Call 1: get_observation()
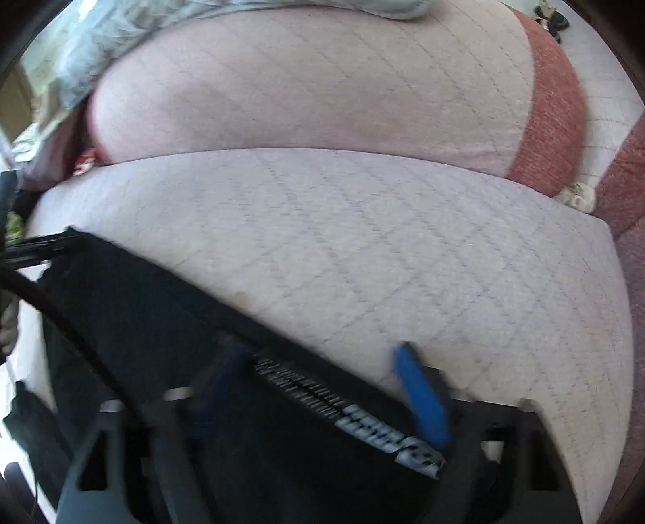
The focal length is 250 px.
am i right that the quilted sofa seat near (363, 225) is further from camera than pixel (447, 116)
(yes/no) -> No.
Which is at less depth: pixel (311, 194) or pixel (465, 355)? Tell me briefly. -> Pixel (465, 355).
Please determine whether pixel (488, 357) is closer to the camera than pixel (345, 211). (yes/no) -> Yes.
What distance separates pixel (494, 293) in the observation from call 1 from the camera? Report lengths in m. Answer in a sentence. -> It's about 0.097 m away.
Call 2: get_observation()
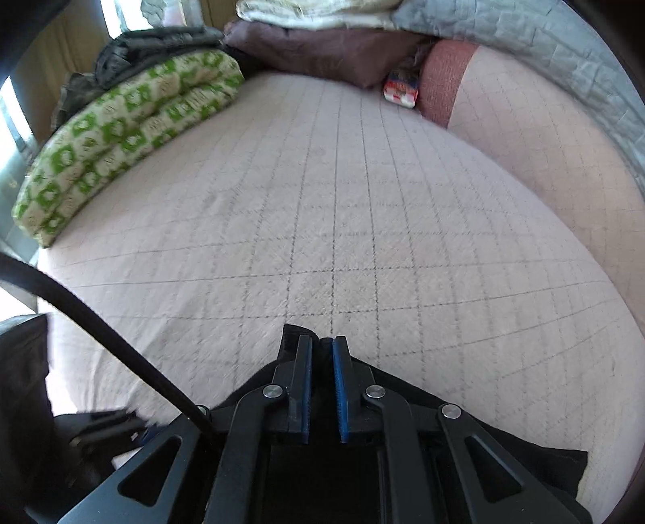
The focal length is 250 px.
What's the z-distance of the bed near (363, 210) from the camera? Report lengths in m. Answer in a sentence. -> It's roughly 0.192 m from the lens.
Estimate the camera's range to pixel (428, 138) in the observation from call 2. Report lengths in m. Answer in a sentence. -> It's roughly 0.278 m from the lens.
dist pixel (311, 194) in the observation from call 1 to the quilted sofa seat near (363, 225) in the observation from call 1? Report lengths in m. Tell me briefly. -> Approximately 0.040 m.
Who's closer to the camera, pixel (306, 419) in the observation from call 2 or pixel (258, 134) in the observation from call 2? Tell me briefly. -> Pixel (306, 419) in the observation from call 2, I think.
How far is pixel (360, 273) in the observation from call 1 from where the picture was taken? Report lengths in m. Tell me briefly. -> 0.111 m, roughly.
